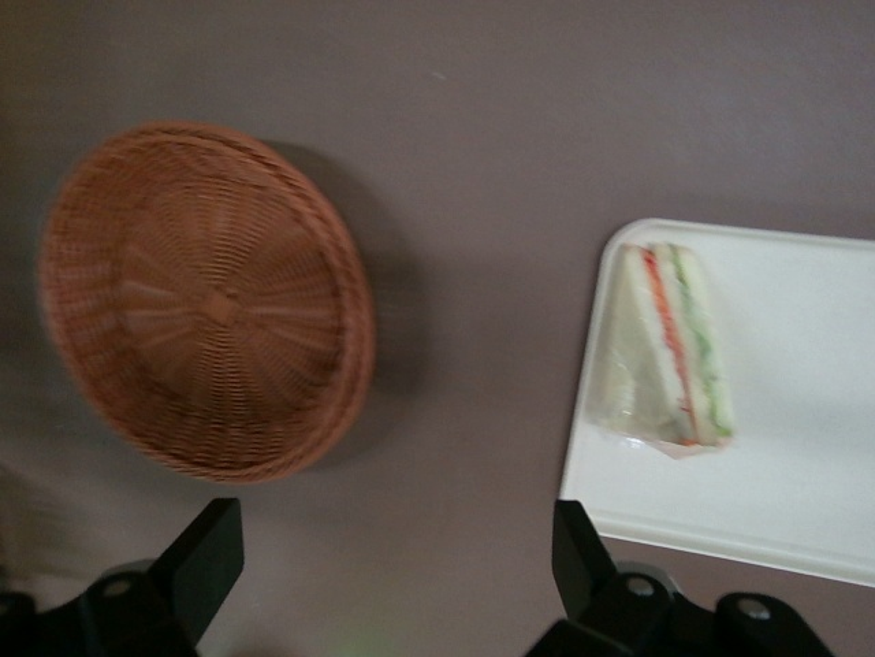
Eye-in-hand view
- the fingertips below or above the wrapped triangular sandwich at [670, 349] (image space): Below
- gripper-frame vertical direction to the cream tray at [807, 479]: Down
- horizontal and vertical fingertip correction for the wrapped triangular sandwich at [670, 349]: Right 6.7 inches, up 0.4 inches
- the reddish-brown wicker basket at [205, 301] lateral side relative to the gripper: Left
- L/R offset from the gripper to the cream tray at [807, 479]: Right 11.9 inches
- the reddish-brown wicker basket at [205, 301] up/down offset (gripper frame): Up 1.3 inches
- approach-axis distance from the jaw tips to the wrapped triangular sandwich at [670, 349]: 7.9 inches
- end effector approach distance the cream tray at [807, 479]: 9.3 inches
